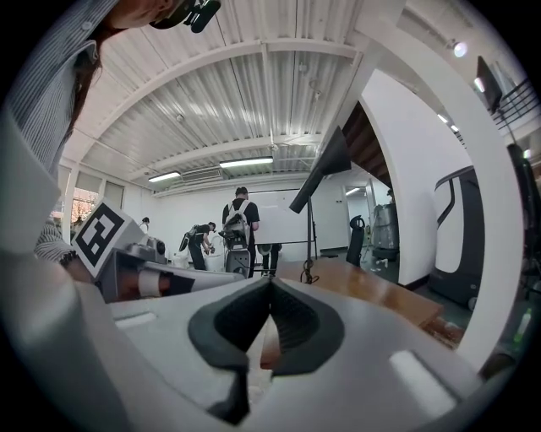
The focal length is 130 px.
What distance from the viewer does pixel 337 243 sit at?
148.51 inches

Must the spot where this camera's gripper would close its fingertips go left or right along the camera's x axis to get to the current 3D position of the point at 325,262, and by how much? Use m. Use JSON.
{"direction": "right", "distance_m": 0.498}

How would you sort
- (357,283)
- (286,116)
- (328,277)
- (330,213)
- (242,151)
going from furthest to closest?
(330,213) > (242,151) > (286,116) > (328,277) > (357,283)

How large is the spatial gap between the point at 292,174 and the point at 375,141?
2.205 metres

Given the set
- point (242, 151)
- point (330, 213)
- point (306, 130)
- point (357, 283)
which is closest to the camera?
point (357, 283)

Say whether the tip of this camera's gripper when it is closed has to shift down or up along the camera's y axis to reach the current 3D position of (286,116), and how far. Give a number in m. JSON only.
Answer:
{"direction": "up", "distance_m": 1.771}

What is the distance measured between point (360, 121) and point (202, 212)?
4.795 metres

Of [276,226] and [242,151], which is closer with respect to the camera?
[276,226]

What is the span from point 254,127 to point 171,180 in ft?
12.021

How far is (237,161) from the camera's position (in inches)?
102.75

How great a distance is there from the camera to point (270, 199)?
218.0 centimetres

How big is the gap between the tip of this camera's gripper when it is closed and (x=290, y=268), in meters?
1.035

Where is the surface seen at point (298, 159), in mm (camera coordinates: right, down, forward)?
(681, -1412, 3026)

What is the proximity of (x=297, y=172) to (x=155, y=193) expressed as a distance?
5.506 meters

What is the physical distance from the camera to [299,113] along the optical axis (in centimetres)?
181.9

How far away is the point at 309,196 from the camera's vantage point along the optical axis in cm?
41.1

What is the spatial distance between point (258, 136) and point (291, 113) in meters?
0.844

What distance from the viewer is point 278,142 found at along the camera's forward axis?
234.6 centimetres

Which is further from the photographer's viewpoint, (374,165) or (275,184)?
(275,184)

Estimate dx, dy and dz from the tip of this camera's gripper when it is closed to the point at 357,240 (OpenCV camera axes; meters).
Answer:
(0.946, 0.233, 1.133)

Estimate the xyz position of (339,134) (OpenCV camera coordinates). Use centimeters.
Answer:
(19.9, -23.8, 31.4)

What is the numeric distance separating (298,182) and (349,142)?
1.905 m

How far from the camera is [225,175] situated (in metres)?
3.891

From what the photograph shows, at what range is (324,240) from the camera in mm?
3817

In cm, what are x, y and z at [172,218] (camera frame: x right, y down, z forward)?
(-374.4, 11.8, 408.7)

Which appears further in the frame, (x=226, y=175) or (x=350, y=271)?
(x=226, y=175)

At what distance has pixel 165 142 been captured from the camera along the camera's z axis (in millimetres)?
2029
